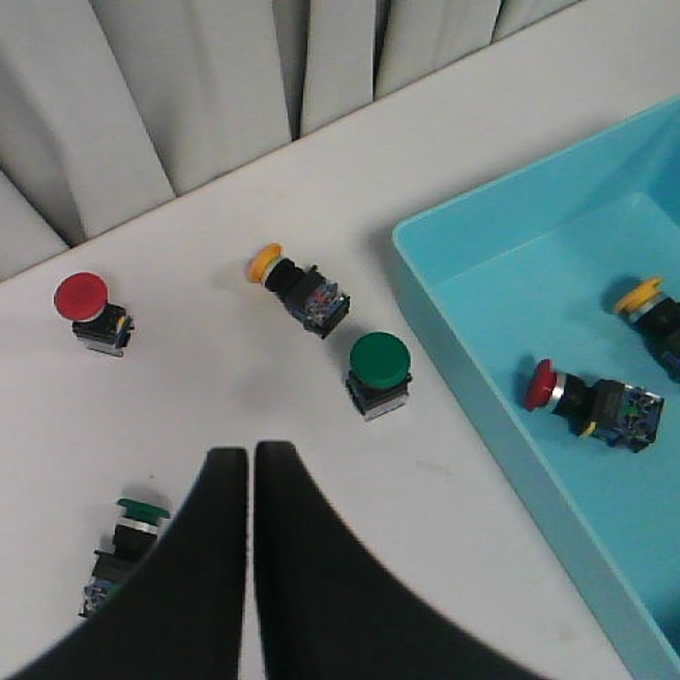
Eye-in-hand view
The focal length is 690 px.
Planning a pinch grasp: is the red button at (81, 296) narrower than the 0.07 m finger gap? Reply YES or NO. YES
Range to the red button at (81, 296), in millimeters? 494 mm
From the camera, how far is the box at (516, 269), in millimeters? 533 mm
